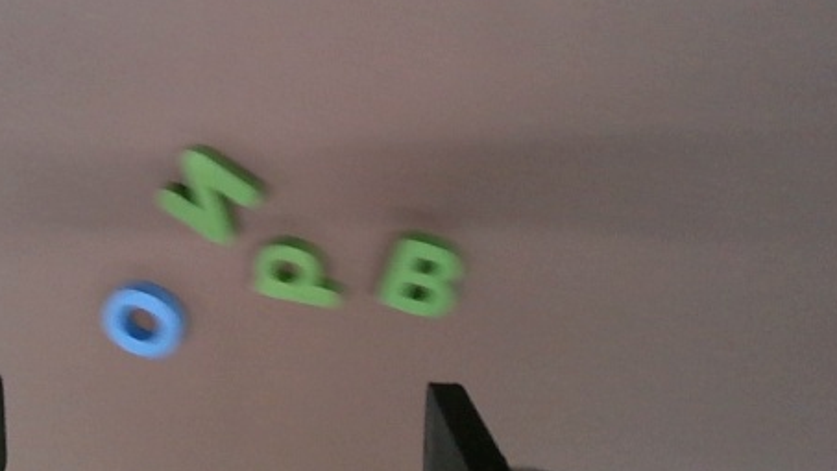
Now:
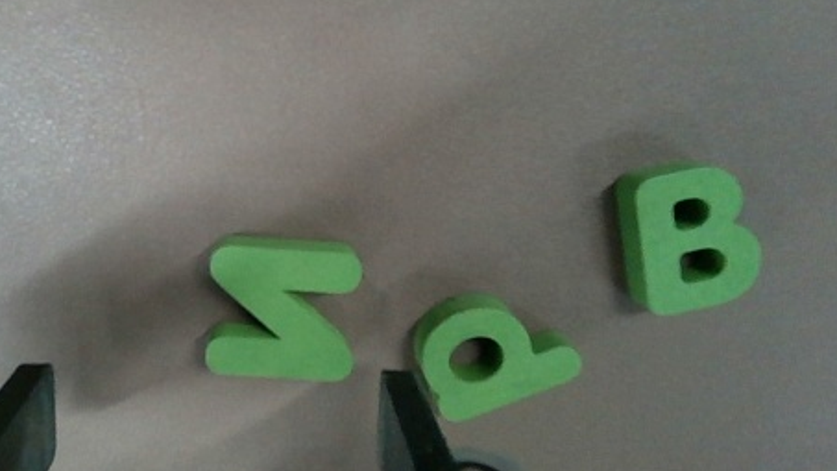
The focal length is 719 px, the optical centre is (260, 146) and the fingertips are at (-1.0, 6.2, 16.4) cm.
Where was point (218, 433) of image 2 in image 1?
[139, 230]
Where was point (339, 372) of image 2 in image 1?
[219, 239]
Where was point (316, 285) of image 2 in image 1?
[230, 194]
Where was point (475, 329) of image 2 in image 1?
[293, 258]
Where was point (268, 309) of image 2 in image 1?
[201, 192]
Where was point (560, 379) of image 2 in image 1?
[320, 304]
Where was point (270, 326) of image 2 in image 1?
[199, 200]
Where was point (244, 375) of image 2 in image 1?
[172, 213]
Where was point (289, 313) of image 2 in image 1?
[210, 199]
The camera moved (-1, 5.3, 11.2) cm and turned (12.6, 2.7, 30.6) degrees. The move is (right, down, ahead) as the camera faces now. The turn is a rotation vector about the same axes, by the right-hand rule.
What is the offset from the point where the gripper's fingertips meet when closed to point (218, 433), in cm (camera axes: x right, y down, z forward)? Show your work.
Same point in image 1: (139, 230)
Lens distortion: small
Without the rotation = (139, 230) rotated by (-12.6, -2.7, -30.6) degrees = (204, 455)
Parallax in y = 455 − 433 = 22 px
Pixels from centre = 455 − 146 = 309 px
Depth = (focal length × move down − pixels from centre × move ahead) ÷ parallax = (719 × 5.3 − 309 × 11.2) ÷ 22 = (3810.7 − 3460.8) ÷ 22 = 349.9 ÷ 22 = 15.9 cm
Right of the camera = (x − centre x) × depth ÷ focal length = (218 − 260) × 15.9 ÷ 719 = -0.9 cm
Down from the camera = (y − centre y) × depth ÷ focal length = (433 − 146) × 15.9 ÷ 719 = 6.3 cm
From the fingertips = (right, down, depth) − fingertips = (-0.9, 6.3, 15.9) − (-1.0, 6.2, 16.4) = (0.1, 0.1, -0.5) cm
Between the fingers? yes
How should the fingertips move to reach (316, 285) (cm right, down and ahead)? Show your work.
Same point in image 1: (230, 194)
Lens distortion: small
Without the rotation = (230, 194) rotated by (-12.6, -2.7, -30.6) degrees = (268, 369)
Parallax in y = 369 − 285 = 84 px
Pixels from centre = 369 − 146 = 223 px
Depth = (focal length × move down − pixels from centre × move ahead) ÷ parallax = (719 × 5.3 − 223 × 11.2) ÷ 84 = (3810.7 − 2497.6) ÷ 84 = 1313.1 ÷ 84 = 15.6 cm
Right of the camera = (x − centre x) × depth ÷ focal length = (316 − 260) × 15.6 ÷ 719 = 1.2 cm
Down from the camera = (y − centre y) × depth ÷ focal length = (285 − 146) × 15.6 ÷ 719 = 3.0 cm
From the fingertips = (right, down, depth) − fingertips = (1.2, 3.0, 15.6) − (-1.0, 6.2, 16.4) = (2.2, -3.2, -0.8) cm
Between the fingers? no
